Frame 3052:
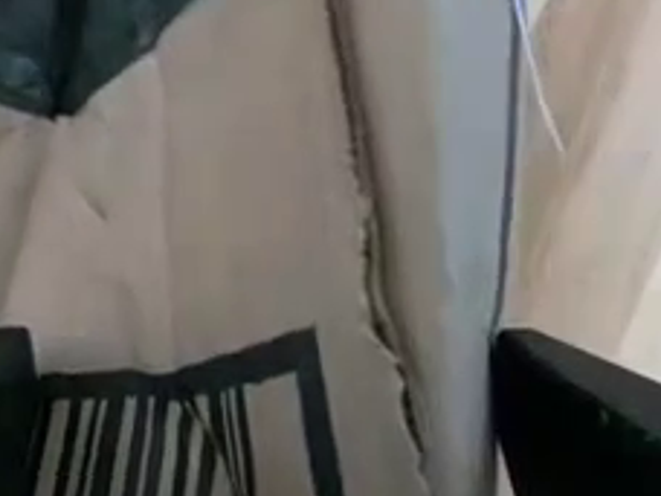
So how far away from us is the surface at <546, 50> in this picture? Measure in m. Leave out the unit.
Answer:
0.189
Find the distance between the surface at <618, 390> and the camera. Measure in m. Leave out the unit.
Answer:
0.093
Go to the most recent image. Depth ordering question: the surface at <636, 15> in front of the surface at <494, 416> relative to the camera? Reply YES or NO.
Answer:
NO.
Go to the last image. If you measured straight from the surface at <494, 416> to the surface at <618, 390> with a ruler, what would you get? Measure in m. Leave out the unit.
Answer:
0.022
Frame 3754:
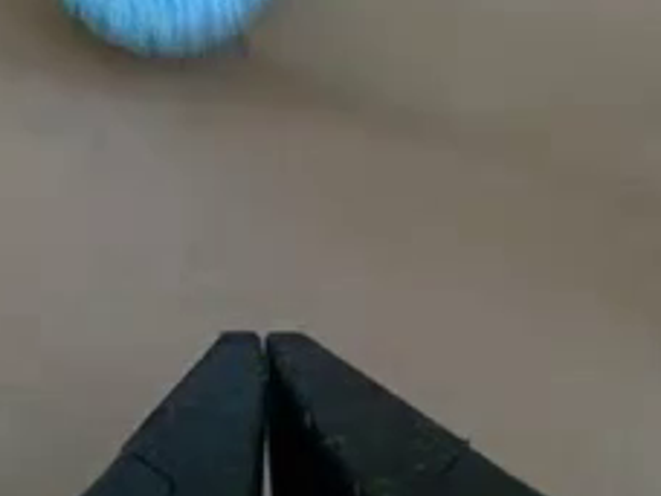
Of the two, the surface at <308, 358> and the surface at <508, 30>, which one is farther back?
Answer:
surface at <508, 30>
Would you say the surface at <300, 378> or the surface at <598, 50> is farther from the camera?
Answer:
surface at <598, 50>
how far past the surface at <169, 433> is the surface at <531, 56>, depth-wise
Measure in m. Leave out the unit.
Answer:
0.185
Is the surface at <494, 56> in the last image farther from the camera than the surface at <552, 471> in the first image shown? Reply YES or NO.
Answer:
YES.
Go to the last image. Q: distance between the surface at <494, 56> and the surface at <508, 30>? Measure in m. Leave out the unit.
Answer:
0.008
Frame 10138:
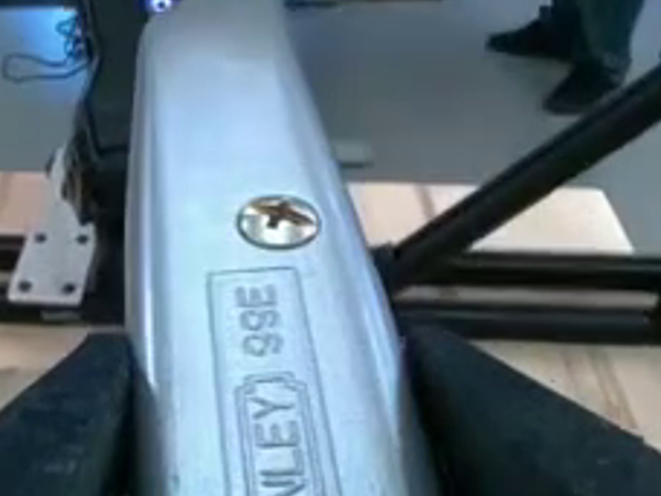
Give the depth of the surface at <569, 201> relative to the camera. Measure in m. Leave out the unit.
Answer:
0.771
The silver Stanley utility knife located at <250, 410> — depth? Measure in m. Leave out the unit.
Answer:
0.091
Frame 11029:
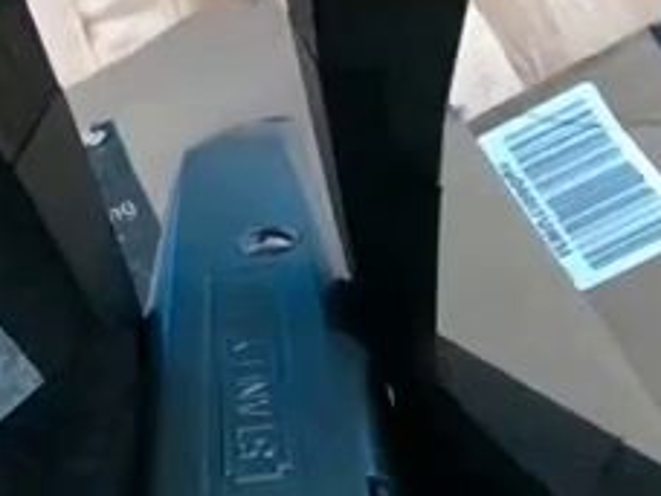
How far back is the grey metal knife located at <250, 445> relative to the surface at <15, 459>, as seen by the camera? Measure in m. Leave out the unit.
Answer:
0.027
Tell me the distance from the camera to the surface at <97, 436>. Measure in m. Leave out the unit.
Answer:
0.076
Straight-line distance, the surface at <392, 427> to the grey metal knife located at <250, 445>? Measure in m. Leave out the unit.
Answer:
0.015
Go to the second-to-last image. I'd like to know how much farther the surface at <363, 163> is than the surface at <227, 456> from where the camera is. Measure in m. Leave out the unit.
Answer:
2.353
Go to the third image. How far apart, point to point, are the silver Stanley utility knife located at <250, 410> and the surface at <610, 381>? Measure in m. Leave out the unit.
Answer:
0.565
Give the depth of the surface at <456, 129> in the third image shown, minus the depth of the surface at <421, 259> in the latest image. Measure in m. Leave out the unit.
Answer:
2.523
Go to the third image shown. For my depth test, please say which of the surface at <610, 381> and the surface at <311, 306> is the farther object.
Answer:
surface at <610, 381>
